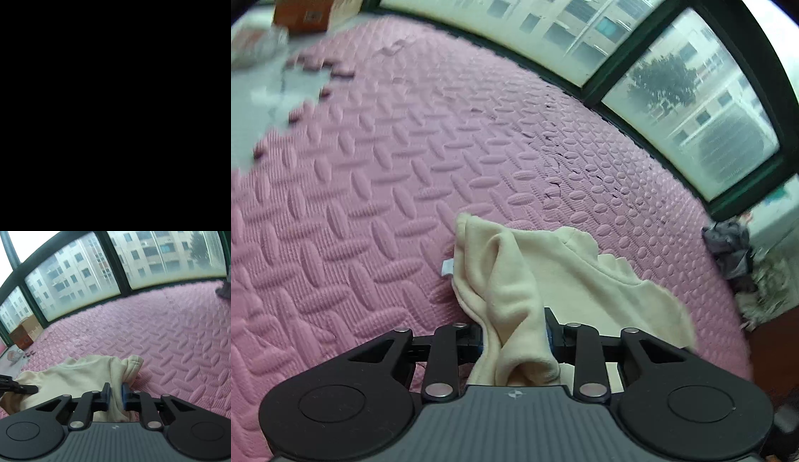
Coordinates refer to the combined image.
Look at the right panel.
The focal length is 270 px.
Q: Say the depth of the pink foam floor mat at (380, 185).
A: 183mm
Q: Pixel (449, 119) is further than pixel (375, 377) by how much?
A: 201mm
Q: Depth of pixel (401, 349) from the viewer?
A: 80mm
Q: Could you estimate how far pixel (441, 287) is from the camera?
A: 170mm
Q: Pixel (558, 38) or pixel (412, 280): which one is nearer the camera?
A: pixel (412, 280)
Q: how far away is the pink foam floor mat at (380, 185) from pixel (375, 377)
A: 164mm
